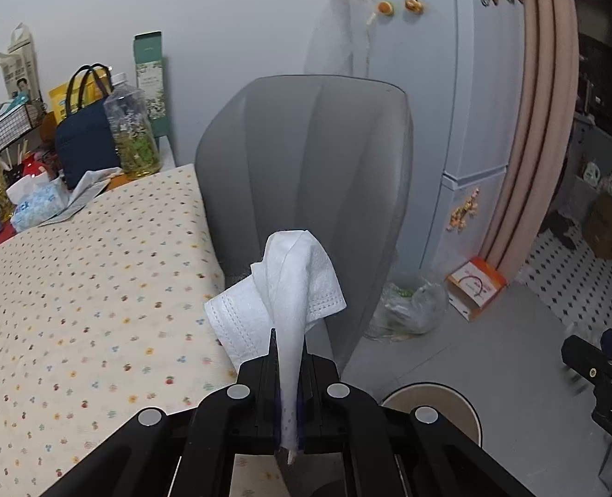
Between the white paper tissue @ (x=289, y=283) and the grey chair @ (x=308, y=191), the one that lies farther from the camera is the grey chair.
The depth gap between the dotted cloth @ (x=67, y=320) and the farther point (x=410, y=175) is 14 cm.
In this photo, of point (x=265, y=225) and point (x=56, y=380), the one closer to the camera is point (x=56, y=380).
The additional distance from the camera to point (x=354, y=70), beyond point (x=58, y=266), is 64 cm.
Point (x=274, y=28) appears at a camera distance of 79 cm.
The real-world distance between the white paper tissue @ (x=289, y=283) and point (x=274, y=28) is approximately 106 cm.
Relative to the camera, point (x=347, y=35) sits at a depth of 85 cm.
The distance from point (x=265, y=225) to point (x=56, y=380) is 52 cm.
